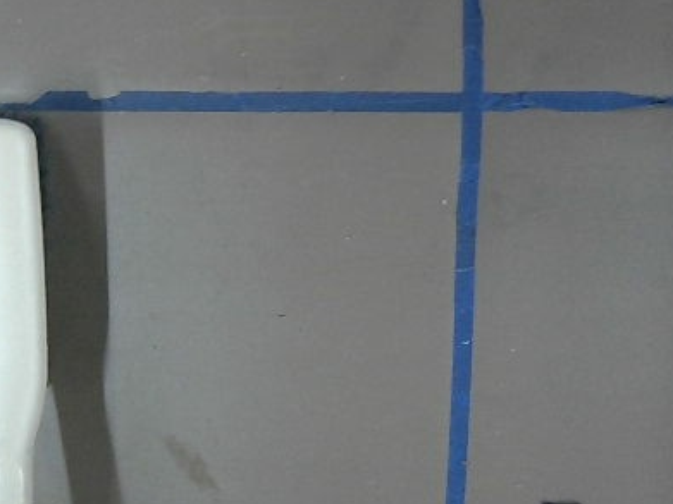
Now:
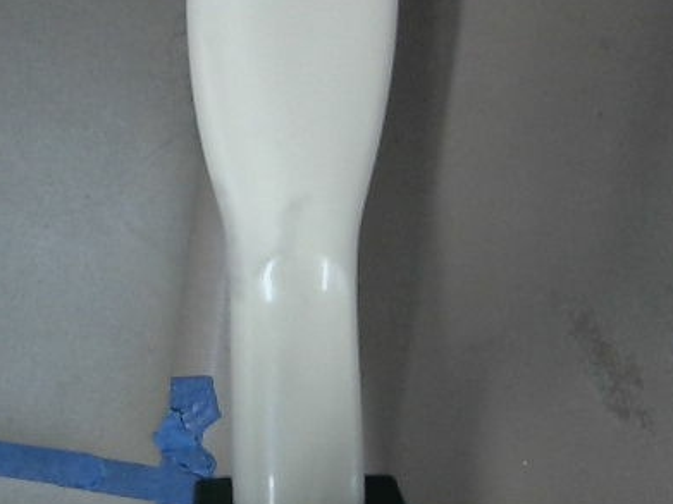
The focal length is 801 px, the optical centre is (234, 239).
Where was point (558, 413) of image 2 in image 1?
[232, 418]
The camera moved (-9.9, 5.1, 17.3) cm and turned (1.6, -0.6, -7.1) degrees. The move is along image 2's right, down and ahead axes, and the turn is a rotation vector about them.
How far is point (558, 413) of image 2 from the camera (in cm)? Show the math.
Same point in image 1: (232, 418)
Lens distortion: small
Corrected for the turn = (232, 418) rotated by (-1.6, 0.6, 7.1) degrees = (217, 440)
Shift in x = 217 − 558 = -341 px
Pixels from centre = 217 − 234 = -17 px
Depth = (focal length × move right − pixels from centre × move ahead) ÷ shift = (801 × (-9.9) − (-17) × 17.3) ÷ (-341) = (-7929.9 − (-294.1)) ÷ (-341) = -7635.8 ÷ (-341) = 22.4 cm
